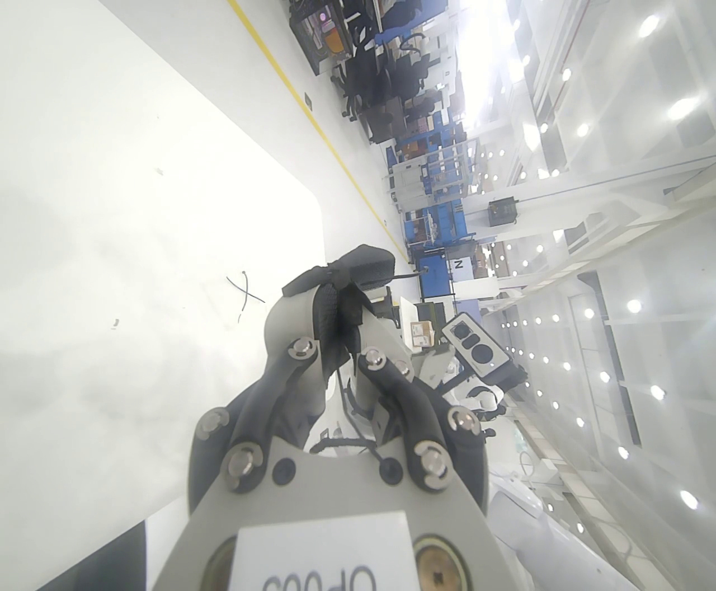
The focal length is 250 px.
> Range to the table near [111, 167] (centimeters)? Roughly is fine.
The table near [111, 167] sits 29 cm from the camera.
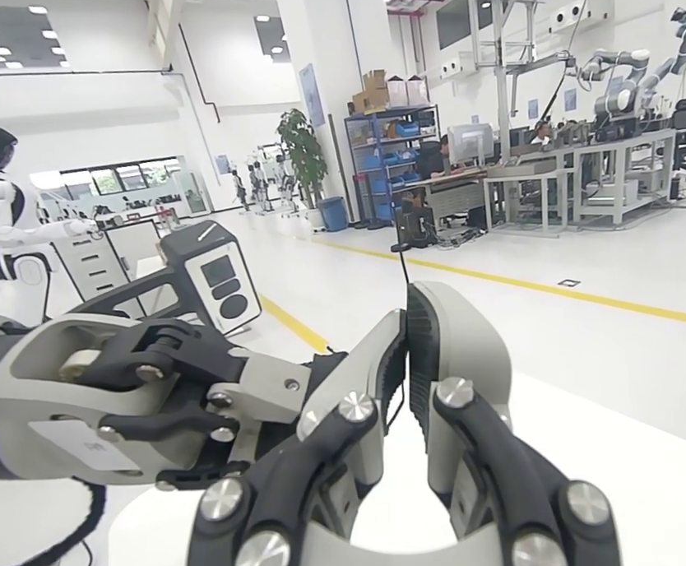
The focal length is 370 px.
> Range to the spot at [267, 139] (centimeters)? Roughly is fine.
The spot at [267, 139] sits 723 cm from the camera.
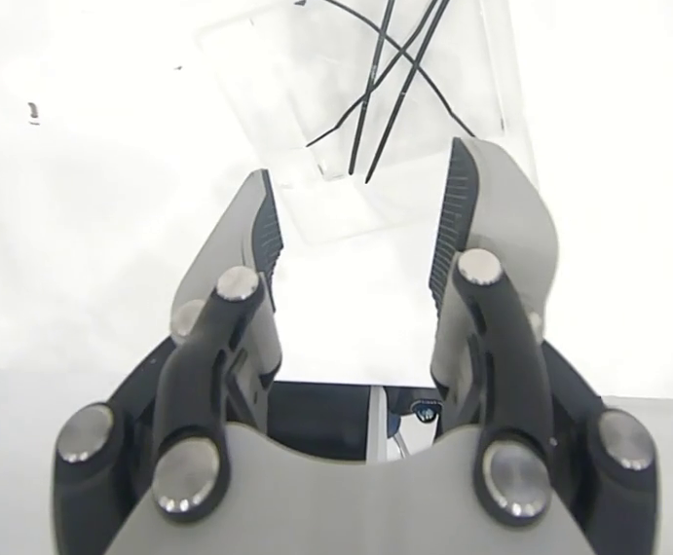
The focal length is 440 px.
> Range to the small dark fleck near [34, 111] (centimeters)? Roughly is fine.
The small dark fleck near [34, 111] sits 20 cm from the camera.
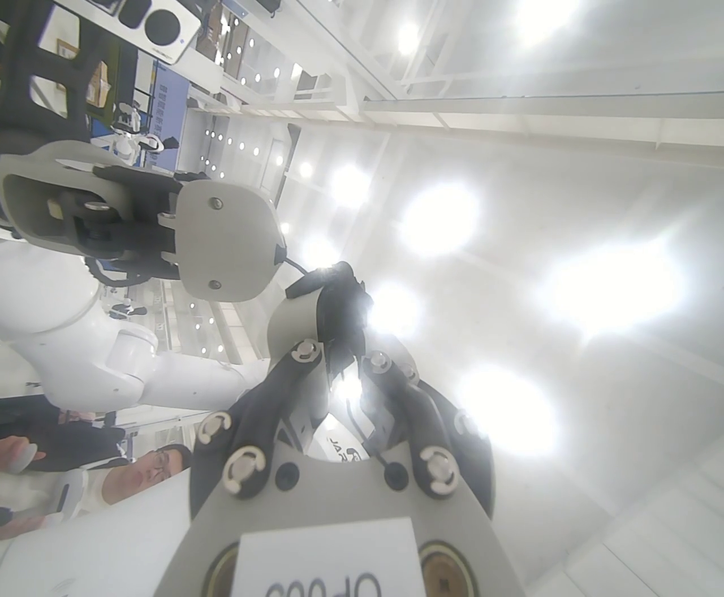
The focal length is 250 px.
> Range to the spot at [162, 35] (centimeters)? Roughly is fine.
The spot at [162, 35] sits 12 cm from the camera.
